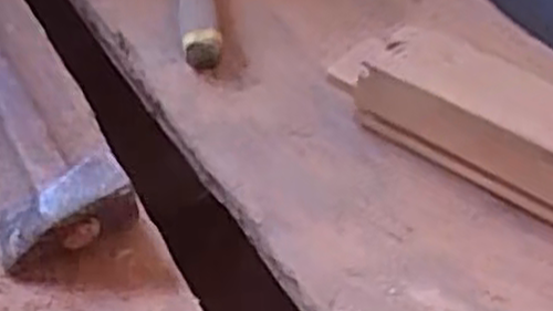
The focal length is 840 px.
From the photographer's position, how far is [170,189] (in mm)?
967

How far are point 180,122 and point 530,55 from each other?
0.970 feet

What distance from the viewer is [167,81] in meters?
0.699

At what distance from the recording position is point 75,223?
0.540m

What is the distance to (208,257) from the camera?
100.4 cm

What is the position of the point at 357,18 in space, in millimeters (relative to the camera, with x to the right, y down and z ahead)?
(68, -118, 741)

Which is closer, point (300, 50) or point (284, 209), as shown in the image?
point (284, 209)

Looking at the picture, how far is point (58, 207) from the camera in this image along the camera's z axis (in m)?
0.545

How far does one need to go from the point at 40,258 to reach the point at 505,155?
12.28 inches

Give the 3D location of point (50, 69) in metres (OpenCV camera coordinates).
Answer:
(-0.187, -0.071, 0.679)

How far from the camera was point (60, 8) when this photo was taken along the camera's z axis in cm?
85.8

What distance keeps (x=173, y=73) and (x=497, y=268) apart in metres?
0.298

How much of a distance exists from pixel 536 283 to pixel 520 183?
0.068 meters

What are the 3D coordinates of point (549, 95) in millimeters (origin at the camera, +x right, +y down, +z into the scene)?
(173, -39, 579)

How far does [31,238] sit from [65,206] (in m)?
0.031

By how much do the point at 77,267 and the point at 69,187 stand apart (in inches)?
2.11

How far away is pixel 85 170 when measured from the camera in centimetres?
55.7

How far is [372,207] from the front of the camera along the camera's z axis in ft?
1.918

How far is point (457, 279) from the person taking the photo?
549 millimetres
